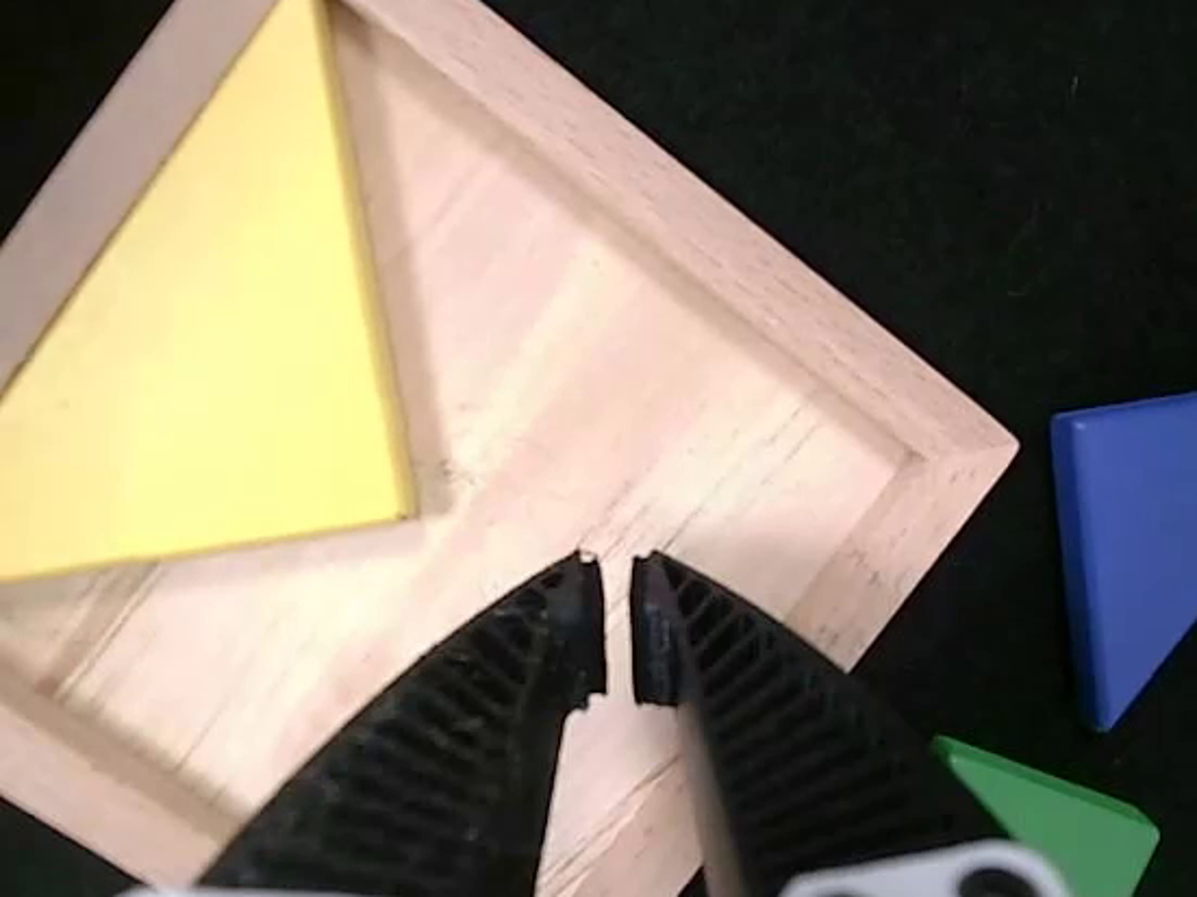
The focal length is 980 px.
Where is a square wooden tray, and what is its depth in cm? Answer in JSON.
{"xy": [631, 378], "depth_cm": 14.0}
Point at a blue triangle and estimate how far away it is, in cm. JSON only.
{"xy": [1169, 483], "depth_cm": 14.2}
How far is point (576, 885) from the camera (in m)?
0.148
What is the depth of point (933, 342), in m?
0.144
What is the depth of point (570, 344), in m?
0.139
